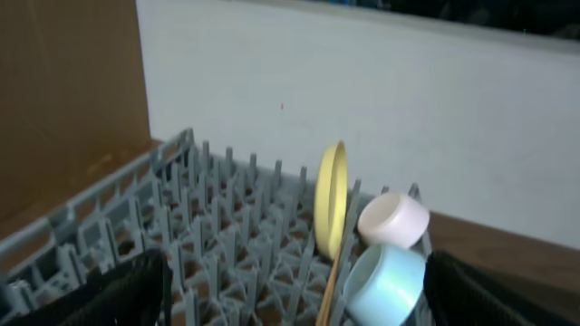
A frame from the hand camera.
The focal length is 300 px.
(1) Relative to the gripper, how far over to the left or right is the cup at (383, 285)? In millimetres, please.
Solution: 101 to the right
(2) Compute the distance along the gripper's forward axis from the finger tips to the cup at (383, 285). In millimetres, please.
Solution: 160
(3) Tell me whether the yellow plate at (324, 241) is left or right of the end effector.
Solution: right
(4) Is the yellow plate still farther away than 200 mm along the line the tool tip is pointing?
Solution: yes
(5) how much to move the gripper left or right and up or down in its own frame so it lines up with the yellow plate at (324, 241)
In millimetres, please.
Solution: 45 to the right, 205 down
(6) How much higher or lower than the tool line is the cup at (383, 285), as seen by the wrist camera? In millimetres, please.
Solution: 190 down
